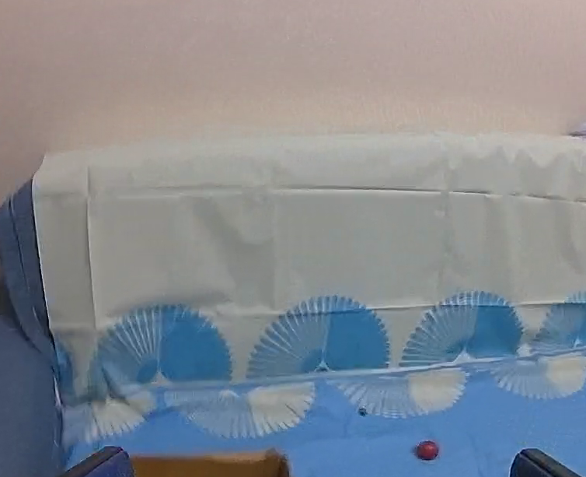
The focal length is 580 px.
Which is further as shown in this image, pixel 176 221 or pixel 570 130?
pixel 570 130

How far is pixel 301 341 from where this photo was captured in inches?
41.12

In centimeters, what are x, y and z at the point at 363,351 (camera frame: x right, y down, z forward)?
(13.3, 21.2, 107.5)

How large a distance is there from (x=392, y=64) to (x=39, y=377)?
2.795ft

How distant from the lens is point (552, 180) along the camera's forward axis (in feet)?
3.545

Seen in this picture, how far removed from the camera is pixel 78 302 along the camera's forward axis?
0.932 metres

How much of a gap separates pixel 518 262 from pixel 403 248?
0.840 ft

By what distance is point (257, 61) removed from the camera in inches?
40.68

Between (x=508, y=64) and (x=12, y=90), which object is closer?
(x=12, y=90)

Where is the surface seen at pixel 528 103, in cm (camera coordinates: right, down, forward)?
(50.1, -30.3, 116.0)

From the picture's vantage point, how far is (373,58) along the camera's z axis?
1.071 m

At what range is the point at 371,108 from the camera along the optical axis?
1111 mm

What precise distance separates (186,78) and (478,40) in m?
0.577

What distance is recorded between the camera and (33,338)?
3.021 ft

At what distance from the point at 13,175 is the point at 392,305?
2.525 ft

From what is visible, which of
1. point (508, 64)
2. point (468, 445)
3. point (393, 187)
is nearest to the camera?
point (468, 445)

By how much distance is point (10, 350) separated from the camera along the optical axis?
88.0 centimetres

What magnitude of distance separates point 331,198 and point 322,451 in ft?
1.405

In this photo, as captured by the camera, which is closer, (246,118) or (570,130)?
(246,118)

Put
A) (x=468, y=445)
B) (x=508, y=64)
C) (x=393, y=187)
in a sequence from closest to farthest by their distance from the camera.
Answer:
1. (x=468, y=445)
2. (x=393, y=187)
3. (x=508, y=64)

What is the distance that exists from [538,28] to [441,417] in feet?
2.697

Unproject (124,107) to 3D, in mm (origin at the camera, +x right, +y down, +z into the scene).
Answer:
(-309, -245, 1020)

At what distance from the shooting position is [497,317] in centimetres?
111.2
